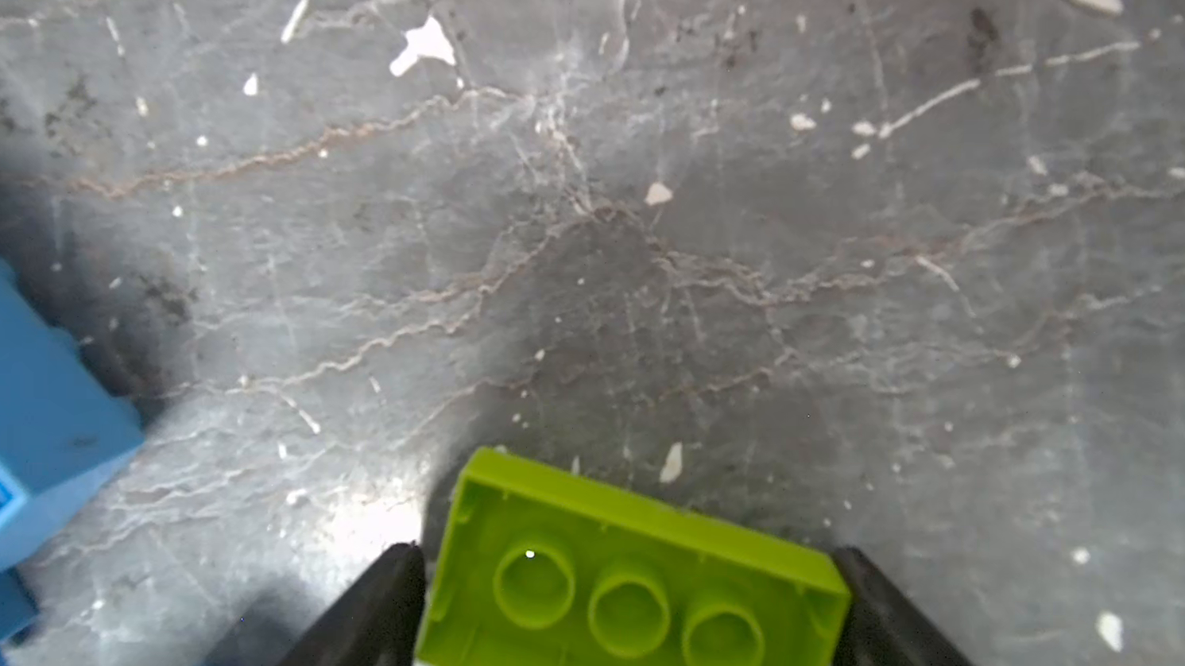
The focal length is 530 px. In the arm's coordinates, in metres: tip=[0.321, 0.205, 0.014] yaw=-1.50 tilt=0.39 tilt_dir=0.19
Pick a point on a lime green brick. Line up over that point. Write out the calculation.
Lime green brick: at (608, 605)
Spot straight below the gripper: (619, 569)
Error right in the picture ≈ -0.002 m
Error up in the picture ≈ -0.002 m
Picture right, in the arm's axes = (cos(yaw), sin(yaw)) = (cos(-1.50), sin(-1.50)) = (0.071, -0.997)
Picture up, in the arm's axes = (-sin(yaw), cos(yaw)) = (0.997, 0.071)
Move = error right · picture right + error up · picture up = -0.002 · (0.071, -0.997) + (-0.002) · (0.997, 0.071) = (-0.002, 0.002) m
Goal = tip + move = (0.321, 0.205) + (-0.002, 0.002) = (0.319, 0.207) m
Length of the move = √((-0.002)² + 0.002²) = 0.003 m
Lined up already (within 0.02 m)? 0.003 < 0.02, so yes
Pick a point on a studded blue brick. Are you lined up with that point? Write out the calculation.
Studded blue brick: at (15, 435)
Spot straight below the gripper: (619, 569)
Error right in the picture ≈ -0.088 m
Error up in the picture ≈ 0.028 m
Picture right, in the arm's axes = (cos(yaw), sin(yaw)) = (cos(-1.50), sin(-1.50)) = (0.071, -0.997)
Picture up, in the arm's axes = (-sin(yaw), cos(yaw)) = (0.997, 0.071)
Move = error right · picture right + error up · picture up = -0.088 · (0.071, -0.997) + 0.028 · (0.997, 0.071) = (0.022, 0.090) m
Goal = tip + move = (0.321, 0.205) + (0.022, 0.090) = (0.343, 0.295) m
Length of the move = √(0.022² + 0.090²) = 0.093 m
Lined up (within 0.02 m)? 0.093 ≥ 0.02, so no
